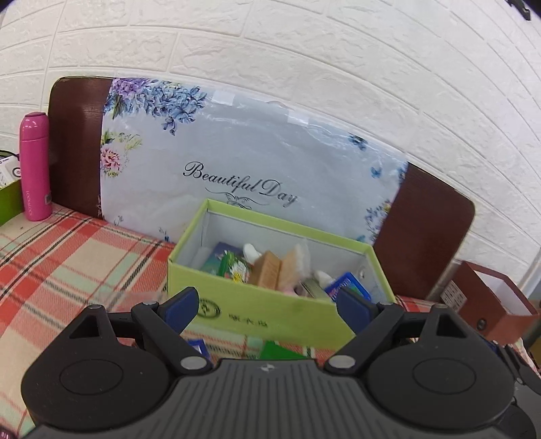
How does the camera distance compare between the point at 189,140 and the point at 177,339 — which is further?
the point at 189,140

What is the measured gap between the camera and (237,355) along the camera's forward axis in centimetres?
26.1

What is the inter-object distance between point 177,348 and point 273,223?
0.323 m

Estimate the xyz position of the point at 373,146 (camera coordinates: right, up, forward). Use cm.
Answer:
(15.9, 12.3, 33.4)

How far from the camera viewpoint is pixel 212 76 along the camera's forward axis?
311 millimetres

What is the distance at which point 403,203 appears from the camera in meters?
0.369

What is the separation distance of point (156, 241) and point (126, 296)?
0.135 meters

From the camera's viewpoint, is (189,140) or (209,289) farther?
(189,140)

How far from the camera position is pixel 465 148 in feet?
1.101

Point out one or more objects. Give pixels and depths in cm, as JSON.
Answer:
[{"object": "green floral packet", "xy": [233, 268], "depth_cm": 32.9}, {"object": "red plaid tablecloth", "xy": [68, 257], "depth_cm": 28.7}, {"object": "tan carton", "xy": [267, 272], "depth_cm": 32.2}]

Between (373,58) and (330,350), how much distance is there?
423 mm

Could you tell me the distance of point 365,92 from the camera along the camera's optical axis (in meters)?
0.313

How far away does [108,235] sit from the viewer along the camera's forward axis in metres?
0.362

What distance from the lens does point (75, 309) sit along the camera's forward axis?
22.8 cm

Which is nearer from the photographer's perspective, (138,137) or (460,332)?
(460,332)

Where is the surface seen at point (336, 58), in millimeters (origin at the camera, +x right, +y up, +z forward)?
(102, 246, 291)

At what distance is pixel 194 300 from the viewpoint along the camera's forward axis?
4.94 inches

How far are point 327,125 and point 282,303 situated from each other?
245 mm
